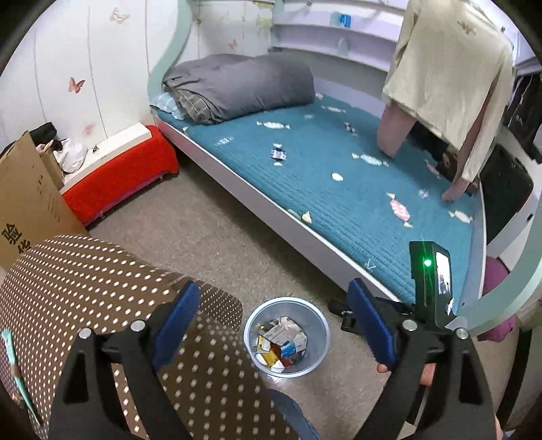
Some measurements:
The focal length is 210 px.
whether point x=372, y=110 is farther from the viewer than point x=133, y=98 yes
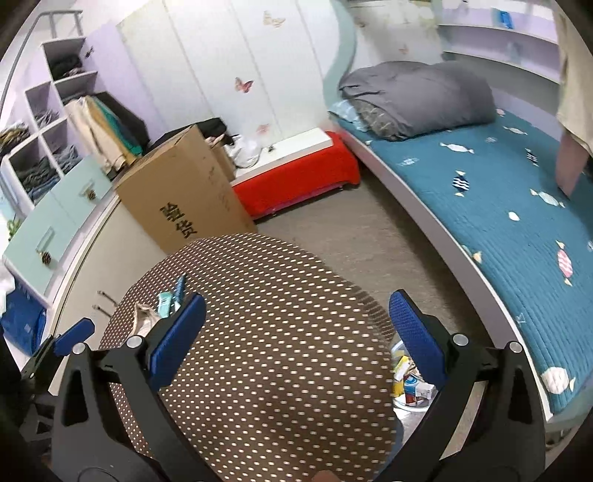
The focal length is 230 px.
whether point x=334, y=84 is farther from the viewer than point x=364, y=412 yes
